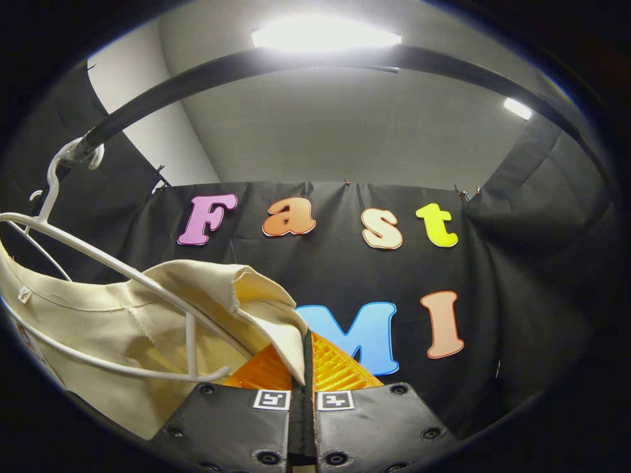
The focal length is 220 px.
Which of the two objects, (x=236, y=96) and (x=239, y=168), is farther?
(x=239, y=168)

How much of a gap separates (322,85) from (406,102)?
2.582ft

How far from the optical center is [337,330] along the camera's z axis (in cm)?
59.7

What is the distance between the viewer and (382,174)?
2.328 m

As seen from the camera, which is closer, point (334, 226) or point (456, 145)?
point (334, 226)

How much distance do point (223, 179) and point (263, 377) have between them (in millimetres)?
3023

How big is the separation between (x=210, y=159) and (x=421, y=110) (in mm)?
2528

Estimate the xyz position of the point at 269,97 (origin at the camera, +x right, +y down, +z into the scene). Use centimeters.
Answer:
(-41.2, -149.4, 155.4)

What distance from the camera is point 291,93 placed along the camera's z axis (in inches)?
59.61

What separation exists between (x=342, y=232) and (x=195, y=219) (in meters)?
0.680

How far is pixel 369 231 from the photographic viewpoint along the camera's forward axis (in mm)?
839

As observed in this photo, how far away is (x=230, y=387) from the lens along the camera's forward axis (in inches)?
2.42

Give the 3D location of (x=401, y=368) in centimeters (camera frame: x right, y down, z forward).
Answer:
(27.9, 46.3, 50.0)

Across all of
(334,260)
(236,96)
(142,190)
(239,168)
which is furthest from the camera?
(239,168)

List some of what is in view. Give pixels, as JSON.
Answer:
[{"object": "rail", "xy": [289, 65]}, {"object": "shirt", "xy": [158, 316]}]

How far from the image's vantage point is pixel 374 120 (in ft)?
5.611

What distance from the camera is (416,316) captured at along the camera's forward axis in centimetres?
60.9

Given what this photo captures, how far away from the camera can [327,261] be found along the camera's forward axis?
761 millimetres
